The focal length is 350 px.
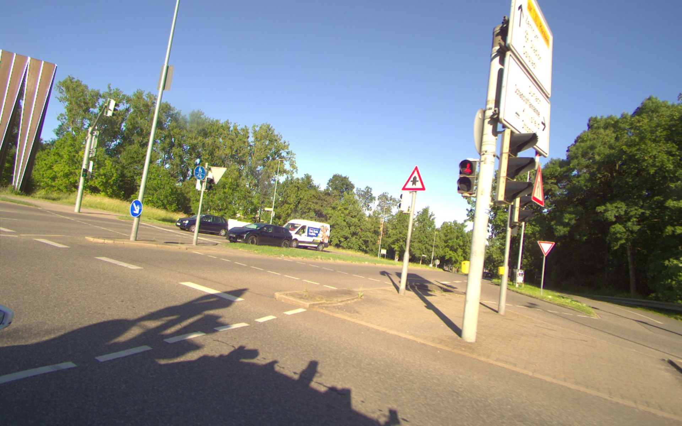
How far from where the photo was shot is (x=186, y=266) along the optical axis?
9.03m

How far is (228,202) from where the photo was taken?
6771 centimetres

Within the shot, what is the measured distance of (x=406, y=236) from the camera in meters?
78.3

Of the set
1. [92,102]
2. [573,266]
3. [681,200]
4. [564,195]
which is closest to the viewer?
[681,200]

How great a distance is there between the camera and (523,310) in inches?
456

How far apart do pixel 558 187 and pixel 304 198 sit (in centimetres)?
5308

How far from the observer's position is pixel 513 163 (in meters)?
5.42

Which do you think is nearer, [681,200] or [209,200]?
[681,200]

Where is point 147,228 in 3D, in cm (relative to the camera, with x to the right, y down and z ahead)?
(-1245, 35, 2242)

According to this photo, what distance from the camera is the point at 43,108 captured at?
31.8 m

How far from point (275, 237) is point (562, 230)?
62.6 feet

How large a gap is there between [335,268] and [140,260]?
8.14 meters

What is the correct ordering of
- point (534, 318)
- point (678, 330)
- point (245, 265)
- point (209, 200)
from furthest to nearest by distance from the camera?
point (209, 200)
point (678, 330)
point (245, 265)
point (534, 318)

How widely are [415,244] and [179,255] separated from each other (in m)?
71.2

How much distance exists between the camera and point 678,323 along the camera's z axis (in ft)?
47.4

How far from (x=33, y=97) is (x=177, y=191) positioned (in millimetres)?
39746

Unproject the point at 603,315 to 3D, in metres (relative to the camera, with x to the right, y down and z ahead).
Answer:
(10.73, 3.69, 14.43)

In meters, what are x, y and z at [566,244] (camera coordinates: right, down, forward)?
(23.46, 2.25, 36.67)

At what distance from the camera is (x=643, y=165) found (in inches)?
701

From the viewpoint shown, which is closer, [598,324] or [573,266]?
[598,324]

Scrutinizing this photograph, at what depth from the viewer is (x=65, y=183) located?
56592 mm

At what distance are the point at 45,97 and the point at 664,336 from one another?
45032mm

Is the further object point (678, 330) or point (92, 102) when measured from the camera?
point (92, 102)
